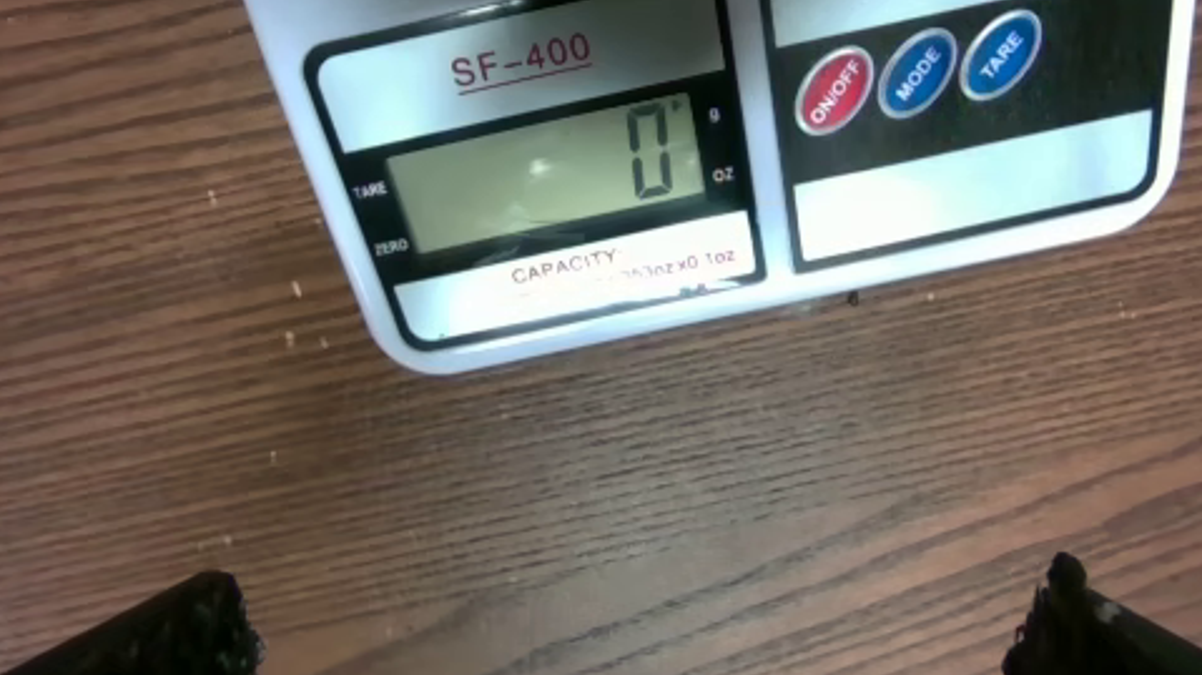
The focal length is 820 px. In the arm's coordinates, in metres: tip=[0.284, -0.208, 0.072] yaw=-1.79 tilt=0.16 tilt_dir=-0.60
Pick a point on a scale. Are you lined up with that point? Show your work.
Scale: at (668, 114)
Where the gripper would land: (624, 377)
Error right in the image ≈ 0.006 m
Error up in the image ≈ 0.055 m
Image right, in the arm's axes = (cos(yaw), sin(yaw)) = (cos(-1.79), sin(-1.79)) = (-0.217, -0.976)
Image up, in the arm's axes = (-sin(yaw), cos(yaw)) = (0.976, -0.217)
Move = error right × image right + error up × image up = 0.006 × (-0.217, -0.976) + 0.055 × (0.976, -0.217) = (0.052, -0.018) m
Goal = tip + move = (0.284, -0.208) + (0.052, -0.018) = (0.336, -0.226) m
Distance to move = √(0.052² + (-0.018)²) = 0.055 m
Lined up (within 0.02 m)? 0.055 ≥ 0.02, so no
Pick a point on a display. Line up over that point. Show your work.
Display: at (568, 169)
Where the gripper would land: (624, 377)
Error right in the image ≈ -0.010 m
Error up in the image ≈ 0.046 m
Image right, in the arm's axes = (cos(yaw), sin(yaw)) = (cos(-1.79), sin(-1.79)) = (-0.217, -0.976)
Image up, in the arm's axes = (-sin(yaw), cos(yaw)) = (0.976, -0.217)
Move = error right × image right + error up × image up = -0.010 × (-0.217, -0.976) + 0.046 × (0.976, -0.217) = (0.047, 0.000) m
Goal = tip + move = (0.284, -0.208) + (0.047, 0.000) = (0.331, -0.208) m
Distance to move = √(0.047² + 0.000²) = 0.047 m
Lined up before the move (within 0.02 m)? 0.047 ≥ 0.02, so no
